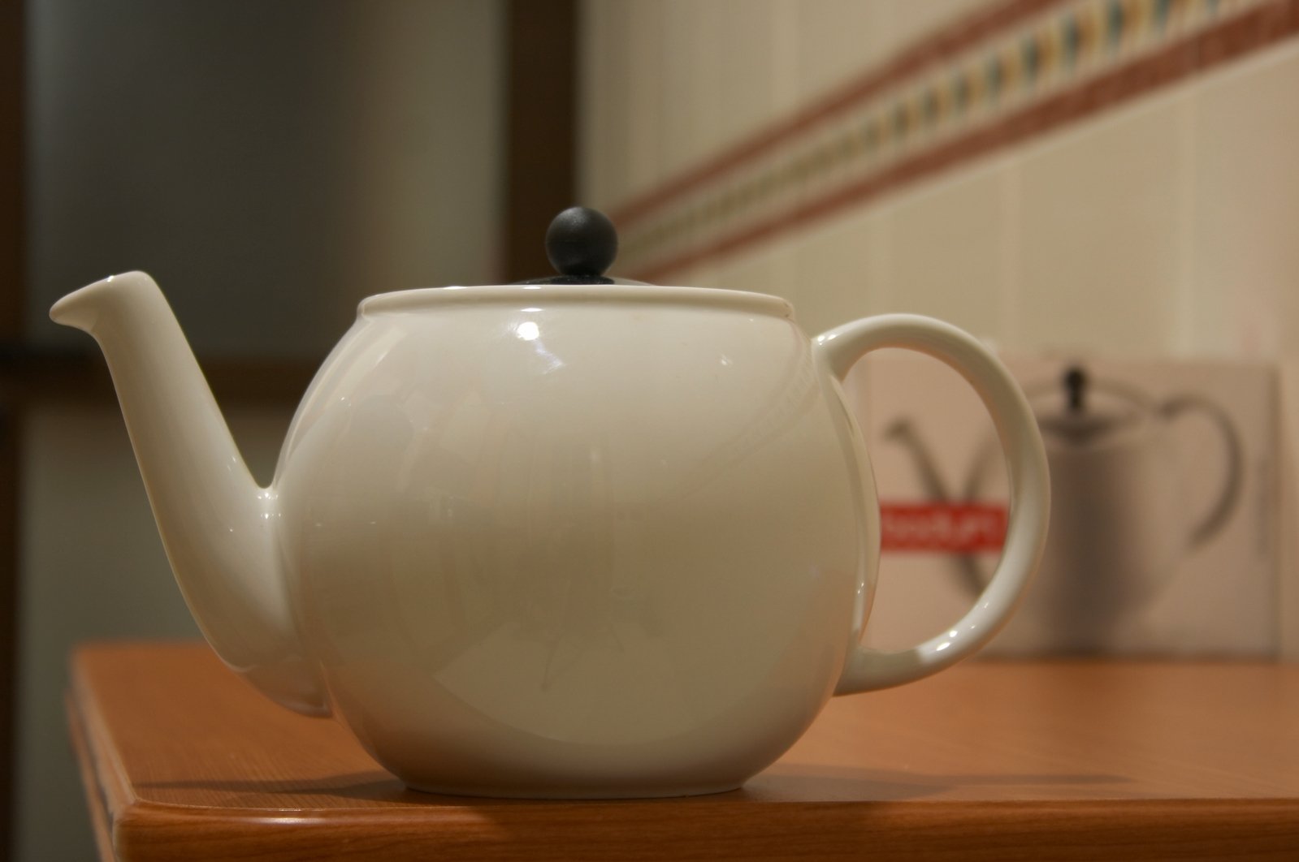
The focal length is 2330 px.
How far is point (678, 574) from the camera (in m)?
0.547
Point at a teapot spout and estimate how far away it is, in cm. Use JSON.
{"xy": [197, 487], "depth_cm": 59.2}
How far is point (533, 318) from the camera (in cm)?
56.2
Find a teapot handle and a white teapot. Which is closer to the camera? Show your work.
Teapot handle: pixel (1019, 472), depth ≈ 60.7 cm
White teapot: pixel (550, 527), depth ≈ 54.2 cm
Depths: 54.2 < 60.7
Closer: white teapot
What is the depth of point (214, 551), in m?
0.585
